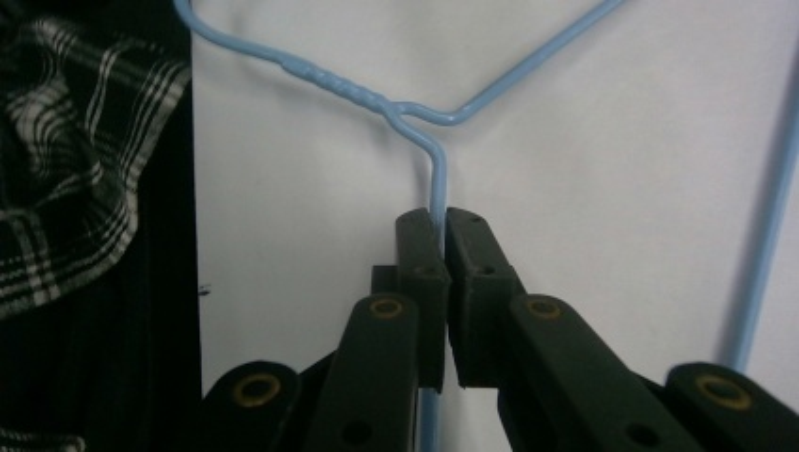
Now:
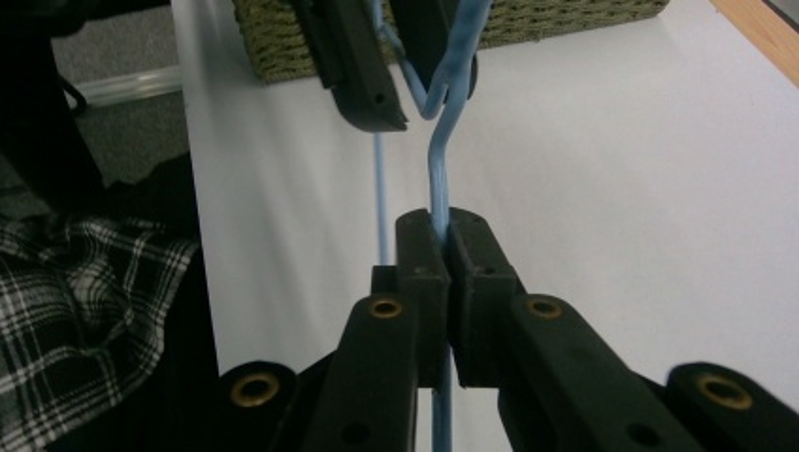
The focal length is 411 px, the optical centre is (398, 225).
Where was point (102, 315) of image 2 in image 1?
[52, 163]
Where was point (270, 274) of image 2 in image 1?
[306, 117]
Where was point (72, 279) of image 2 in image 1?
[16, 107]
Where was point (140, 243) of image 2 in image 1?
[109, 58]
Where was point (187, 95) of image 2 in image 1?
out of view
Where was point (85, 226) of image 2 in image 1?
[38, 28]
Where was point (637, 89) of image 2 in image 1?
out of view
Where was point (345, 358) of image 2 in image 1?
on the gripper
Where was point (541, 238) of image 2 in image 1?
out of view
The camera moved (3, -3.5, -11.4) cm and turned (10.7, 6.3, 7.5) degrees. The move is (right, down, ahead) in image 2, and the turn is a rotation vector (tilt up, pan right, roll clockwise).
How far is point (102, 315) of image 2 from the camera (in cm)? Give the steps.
In image 1: (52, 163)
Lens distortion: small
Corrected for the turn = (52, 163) rotated by (-10.7, -6.3, -7.5) degrees = (-34, 291)
Disparity in x = -34 − 102 = -136 px
Pixels from centre = -34 − 398 = -432 px
Depth = (focal length × move right − pixels from centre × move ahead) / disparity = (411 × 3 − (-432) × (-11.4)) / (-136) = (1233 − 4924.8) / (-136) = -3691.8 / (-136) = 27.1 cm
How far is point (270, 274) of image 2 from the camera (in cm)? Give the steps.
In image 1: (306, 117)
Lens distortion: small
Corrected for the turn = (306, 117) rotated by (-10.7, -6.3, -7.5) degrees = (252, 210)
Disparity in y = 210 − 274 = -64 px
Pixels from centre = 210 − 225 = -15 px
Depth = (focal length × move down − pixels from centre × move ahead) / disparity = (411 × (-3.5) − (-15) × (-11.4)) / (-64) = (-1438.5 − 171) / (-64) = -1609.5 / (-64) = 25.1 cm
